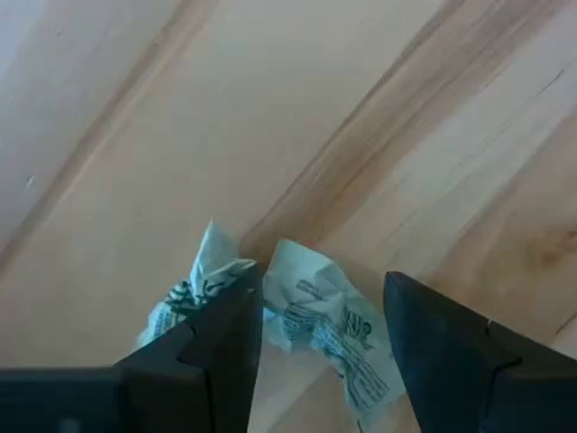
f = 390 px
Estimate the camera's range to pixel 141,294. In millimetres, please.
119 millimetres from the camera.
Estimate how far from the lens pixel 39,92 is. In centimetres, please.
Its depth is about 11.2 centimetres.
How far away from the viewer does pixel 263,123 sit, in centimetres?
The depth is 10.7 centimetres.
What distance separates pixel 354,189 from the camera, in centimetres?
It's 10.8 centimetres away.
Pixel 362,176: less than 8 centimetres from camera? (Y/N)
N
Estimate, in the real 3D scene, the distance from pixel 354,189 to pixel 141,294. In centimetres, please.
I get 7.1 centimetres.
